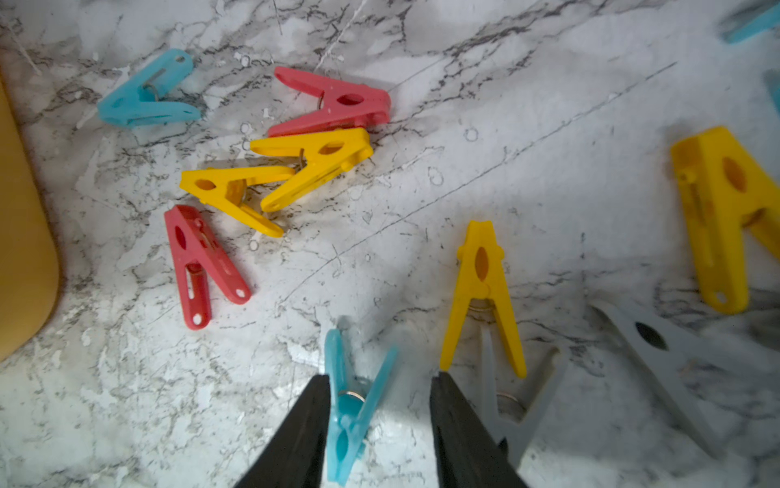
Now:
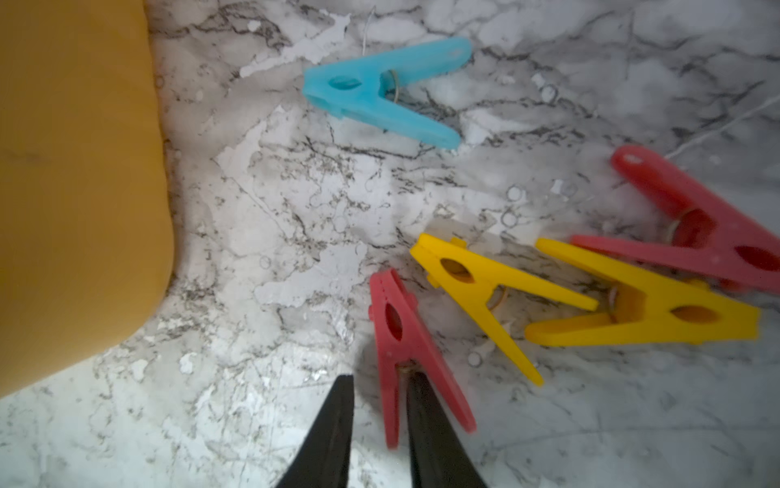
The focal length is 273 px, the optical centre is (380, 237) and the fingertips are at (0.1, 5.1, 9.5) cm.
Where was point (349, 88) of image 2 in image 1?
[122, 103]
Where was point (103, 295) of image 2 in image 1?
out of view
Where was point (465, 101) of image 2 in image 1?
[203, 86]
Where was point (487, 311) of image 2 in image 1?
[232, 204]
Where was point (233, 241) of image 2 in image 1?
[96, 237]
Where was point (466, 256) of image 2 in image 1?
[208, 173]
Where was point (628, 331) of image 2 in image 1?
[303, 175]
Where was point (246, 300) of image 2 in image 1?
[112, 273]
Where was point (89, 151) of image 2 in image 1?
out of view
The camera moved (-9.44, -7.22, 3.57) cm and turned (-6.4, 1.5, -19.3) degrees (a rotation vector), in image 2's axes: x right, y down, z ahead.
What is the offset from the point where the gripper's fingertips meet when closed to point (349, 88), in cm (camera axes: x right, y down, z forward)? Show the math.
Same point in image 1: (122, 103)
Lens distortion: small
With the camera's turn undone = (122, 103) rotated by (6.4, -1.5, 19.3) degrees = (157, -31)
Disparity in x = 157 - 349 = -192 px
Pixels from centre = 157 - 380 = -223 px
Depth = (focal length · move right - pixels from centre · move ahead) / disparity = (273 · (-9.44) - (-223) · 3.57) / (-192) = (-2577.12 - (-796.11)) / (-192) = -1781.01 / (-192) = 9.3 cm
Right of the camera ≈ -1.0 cm
Down from the camera ≈ -4.7 cm
From the fingertips = (right, down, depth) - fingertips = (-1.0, -4.7, 9.3) - (0.1, 5.1, 9.5) = (-1.1, -9.8, -0.2) cm
Between the fingers? no
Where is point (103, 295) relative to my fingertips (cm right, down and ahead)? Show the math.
Same point in image 1: out of view, so can't triangulate
Depth by eye ≈ 8.2 cm
Right of the camera = (x - centre x) · depth / focal length = (103 - 380) · 8.2 / 273 = -8.3 cm
Down from the camera = (y - centre y) · depth / focal length = (295 - 237) · 8.2 / 273 = 1.7 cm
From the fingertips = (right, down, depth) - fingertips = (-8.3, 1.7, 8.2) - (0.1, 5.1, 9.5) = (-8.4, -3.4, -1.3) cm
Between the fingers? no
